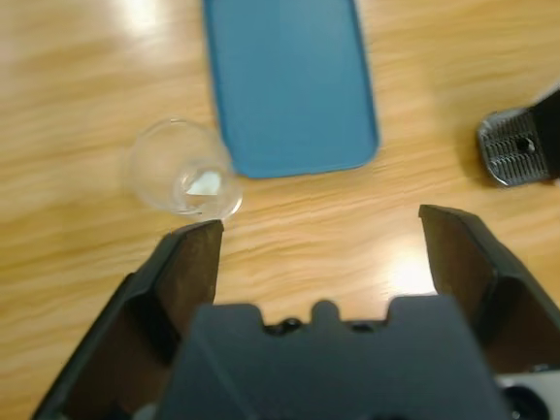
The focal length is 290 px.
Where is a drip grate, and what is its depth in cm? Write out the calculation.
Location: (514, 156)
Endpoints: (499, 113), (521, 183)
Span in the image = √((521 - 499)² + (183 - 113)²) = 73 px
True span ≈ 8.3 cm
Distance = focal length × true span / span in the image = 290 × 8.3 / 73 = 33.0 cm
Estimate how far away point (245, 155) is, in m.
0.306
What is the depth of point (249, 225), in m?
0.303
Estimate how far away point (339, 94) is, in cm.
32.3
